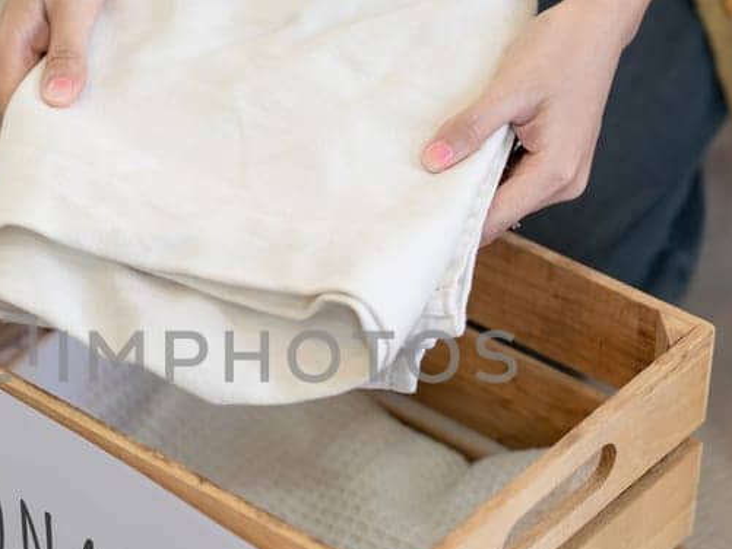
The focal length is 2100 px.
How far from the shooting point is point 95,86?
0.98m

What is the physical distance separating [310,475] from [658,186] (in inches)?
11.1

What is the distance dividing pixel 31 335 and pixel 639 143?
1.21ft

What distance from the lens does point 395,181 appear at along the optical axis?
3.04 ft

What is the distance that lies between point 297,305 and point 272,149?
85mm

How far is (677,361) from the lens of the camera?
99 cm

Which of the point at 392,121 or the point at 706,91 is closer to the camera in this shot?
the point at 392,121

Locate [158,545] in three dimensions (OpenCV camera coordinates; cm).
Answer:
(-9, 12, 94)

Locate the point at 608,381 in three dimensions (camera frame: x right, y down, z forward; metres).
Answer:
(0.12, 0.06, 1.09)

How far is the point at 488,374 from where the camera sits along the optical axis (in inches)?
45.5

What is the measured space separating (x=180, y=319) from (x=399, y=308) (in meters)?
0.10

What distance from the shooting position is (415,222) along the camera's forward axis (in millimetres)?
904

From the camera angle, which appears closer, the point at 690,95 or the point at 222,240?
the point at 222,240

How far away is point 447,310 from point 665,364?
0.40 ft

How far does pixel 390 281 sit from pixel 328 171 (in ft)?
0.25

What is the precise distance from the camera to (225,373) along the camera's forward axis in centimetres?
90

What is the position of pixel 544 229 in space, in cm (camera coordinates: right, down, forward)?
(10, -3, 121)

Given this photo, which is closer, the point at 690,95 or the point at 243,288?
the point at 243,288

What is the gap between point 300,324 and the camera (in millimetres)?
906

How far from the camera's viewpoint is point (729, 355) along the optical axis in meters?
1.35

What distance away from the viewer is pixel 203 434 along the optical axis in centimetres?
113
